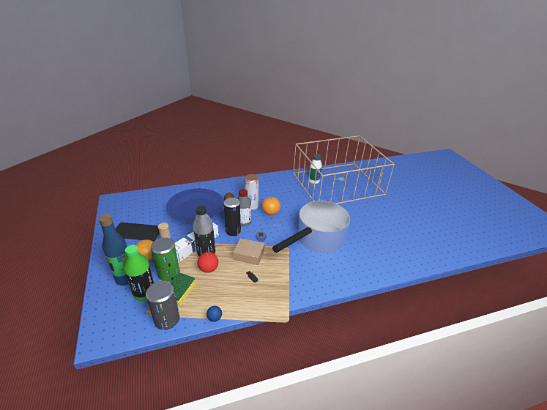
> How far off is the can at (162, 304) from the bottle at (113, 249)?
~8.8 inches.
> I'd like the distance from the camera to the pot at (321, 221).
~49.6 inches.
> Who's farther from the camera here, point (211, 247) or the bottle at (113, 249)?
Point (211, 247).
